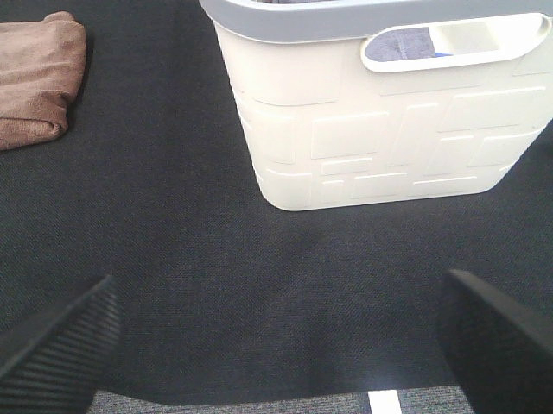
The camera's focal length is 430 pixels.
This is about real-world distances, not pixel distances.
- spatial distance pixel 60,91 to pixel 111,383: 29.9 centimeters
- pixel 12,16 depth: 56.5 centimeters
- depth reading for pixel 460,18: 20.5 centimeters
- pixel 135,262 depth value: 36.5 centimeters
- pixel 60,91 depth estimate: 45.4 centimeters
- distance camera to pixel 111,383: 31.4 centimeters
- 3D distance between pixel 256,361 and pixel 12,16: 54.1 centimeters
